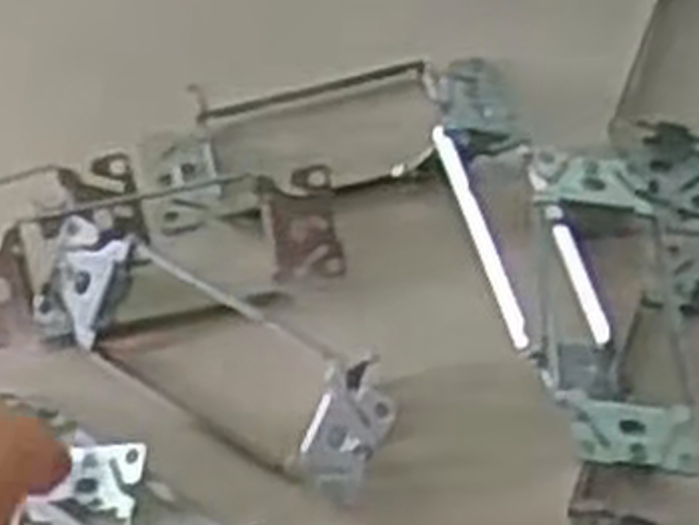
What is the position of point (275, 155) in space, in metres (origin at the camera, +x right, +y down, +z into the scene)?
(-0.022, -0.031, 0.467)

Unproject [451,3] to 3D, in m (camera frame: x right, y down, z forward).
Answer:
(0.031, -0.079, 0.490)

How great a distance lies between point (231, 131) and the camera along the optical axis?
1.550 feet

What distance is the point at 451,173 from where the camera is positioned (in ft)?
1.45

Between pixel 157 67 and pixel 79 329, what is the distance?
92 millimetres

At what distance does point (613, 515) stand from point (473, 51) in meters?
0.15

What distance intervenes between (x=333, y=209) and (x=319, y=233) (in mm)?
17

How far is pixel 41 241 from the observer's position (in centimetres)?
44.2

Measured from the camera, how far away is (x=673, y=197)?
1.513 ft

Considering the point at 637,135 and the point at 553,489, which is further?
the point at 637,135

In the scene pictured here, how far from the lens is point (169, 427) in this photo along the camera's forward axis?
16.97 inches

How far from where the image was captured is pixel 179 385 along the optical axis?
0.44m

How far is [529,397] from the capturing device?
0.43 metres

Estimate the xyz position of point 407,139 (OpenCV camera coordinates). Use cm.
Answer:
(1.7, -3.5, 46.2)

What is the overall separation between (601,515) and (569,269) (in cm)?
7.3

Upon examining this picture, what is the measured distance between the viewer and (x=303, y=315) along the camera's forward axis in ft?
1.47

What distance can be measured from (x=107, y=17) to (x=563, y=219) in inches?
6.03

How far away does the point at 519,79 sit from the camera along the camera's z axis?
482mm

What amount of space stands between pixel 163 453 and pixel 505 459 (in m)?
0.09

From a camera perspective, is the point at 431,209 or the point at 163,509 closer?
the point at 163,509

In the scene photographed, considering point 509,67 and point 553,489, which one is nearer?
point 553,489
